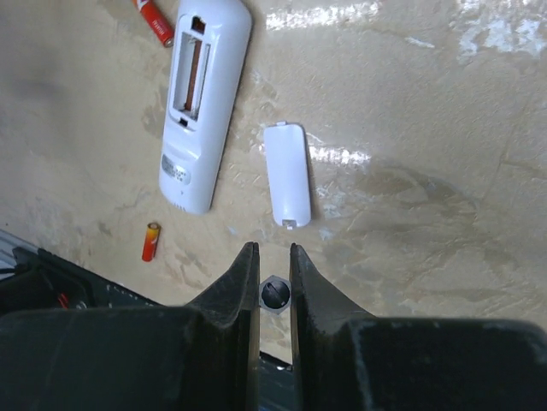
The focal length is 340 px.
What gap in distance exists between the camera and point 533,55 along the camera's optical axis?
0.126 meters

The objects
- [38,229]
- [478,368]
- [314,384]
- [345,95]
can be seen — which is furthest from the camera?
[38,229]

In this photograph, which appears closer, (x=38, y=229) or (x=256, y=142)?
(x=256, y=142)

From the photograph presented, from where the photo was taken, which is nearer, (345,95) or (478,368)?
(478,368)

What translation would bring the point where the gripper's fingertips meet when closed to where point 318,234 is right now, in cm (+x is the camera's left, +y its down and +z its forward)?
(-2.5, -0.3, 5.9)

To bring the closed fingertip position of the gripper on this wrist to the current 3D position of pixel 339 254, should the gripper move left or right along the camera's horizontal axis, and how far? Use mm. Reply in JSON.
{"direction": "right", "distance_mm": 38}

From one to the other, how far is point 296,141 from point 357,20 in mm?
67

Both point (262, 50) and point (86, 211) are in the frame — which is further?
point (86, 211)

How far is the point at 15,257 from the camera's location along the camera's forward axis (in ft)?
1.651

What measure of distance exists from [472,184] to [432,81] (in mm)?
50

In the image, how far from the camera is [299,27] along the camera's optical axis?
0.557 ft

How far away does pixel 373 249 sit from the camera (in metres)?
0.192

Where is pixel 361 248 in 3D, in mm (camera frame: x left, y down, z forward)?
(-47, 22, 196)

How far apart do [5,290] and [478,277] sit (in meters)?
0.508

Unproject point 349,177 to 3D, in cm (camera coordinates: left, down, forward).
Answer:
(-3.8, -1.8, 18.4)

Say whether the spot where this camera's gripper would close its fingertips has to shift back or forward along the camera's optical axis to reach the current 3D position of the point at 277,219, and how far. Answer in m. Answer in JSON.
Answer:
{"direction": "forward", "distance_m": 0.061}

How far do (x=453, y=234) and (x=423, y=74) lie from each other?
0.254 ft

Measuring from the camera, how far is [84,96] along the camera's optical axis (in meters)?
0.289

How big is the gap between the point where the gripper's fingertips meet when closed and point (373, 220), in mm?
65

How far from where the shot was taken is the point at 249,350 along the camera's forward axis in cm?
7.8

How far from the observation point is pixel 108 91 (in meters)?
0.269

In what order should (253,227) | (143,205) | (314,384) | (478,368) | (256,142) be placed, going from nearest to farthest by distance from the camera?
(478,368), (314,384), (256,142), (253,227), (143,205)

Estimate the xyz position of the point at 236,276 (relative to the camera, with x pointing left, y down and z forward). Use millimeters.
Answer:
(13, 20, 103)

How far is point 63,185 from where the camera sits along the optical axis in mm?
368

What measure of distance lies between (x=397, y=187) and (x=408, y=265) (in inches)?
1.76

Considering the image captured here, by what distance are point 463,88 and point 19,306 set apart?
512mm

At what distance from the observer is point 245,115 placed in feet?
0.677
